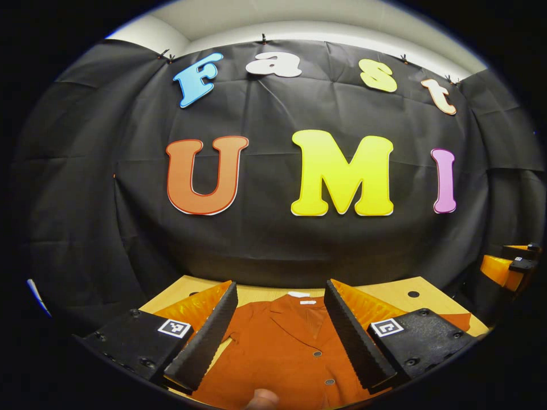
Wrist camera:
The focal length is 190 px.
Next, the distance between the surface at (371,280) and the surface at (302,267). Roughly 0.282 meters
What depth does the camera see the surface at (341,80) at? Roughly 0.489 meters
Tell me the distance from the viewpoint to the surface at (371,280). Roughly 0.547 meters
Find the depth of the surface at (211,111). Roughly 0.538 meters
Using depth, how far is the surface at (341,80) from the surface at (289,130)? Roughly 0.339 meters
